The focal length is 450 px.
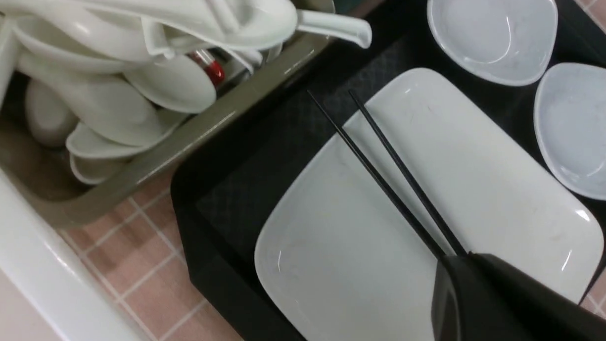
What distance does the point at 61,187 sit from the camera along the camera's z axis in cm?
26.2

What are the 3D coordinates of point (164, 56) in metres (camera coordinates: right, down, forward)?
(-0.086, -0.071, 0.279)

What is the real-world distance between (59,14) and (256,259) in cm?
19.1

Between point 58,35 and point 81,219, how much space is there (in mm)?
110

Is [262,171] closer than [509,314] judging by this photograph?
No

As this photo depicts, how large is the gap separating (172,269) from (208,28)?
0.531 feet

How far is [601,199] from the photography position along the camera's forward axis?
1.344 feet

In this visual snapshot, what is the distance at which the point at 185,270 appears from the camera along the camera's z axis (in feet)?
1.018

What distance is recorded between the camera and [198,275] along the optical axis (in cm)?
29.7

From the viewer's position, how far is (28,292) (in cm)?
15.6

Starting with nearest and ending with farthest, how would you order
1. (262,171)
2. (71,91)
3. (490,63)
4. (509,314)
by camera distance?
(509,314), (71,91), (262,171), (490,63)

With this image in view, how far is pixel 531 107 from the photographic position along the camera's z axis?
0.418 meters

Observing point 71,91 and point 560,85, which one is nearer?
point 71,91

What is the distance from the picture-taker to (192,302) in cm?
30.6

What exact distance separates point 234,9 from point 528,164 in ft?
0.922

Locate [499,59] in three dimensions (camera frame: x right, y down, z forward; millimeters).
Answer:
(184, -105, 423)

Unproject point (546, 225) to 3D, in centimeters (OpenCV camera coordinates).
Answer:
(21.0, 4.7, 38.8)

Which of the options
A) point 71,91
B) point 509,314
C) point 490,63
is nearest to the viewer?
point 509,314

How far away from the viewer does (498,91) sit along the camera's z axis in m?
0.414

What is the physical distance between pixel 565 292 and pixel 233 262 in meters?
0.274

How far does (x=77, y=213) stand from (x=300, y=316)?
0.165 metres

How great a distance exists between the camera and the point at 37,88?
0.902ft

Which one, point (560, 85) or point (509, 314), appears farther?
point (560, 85)
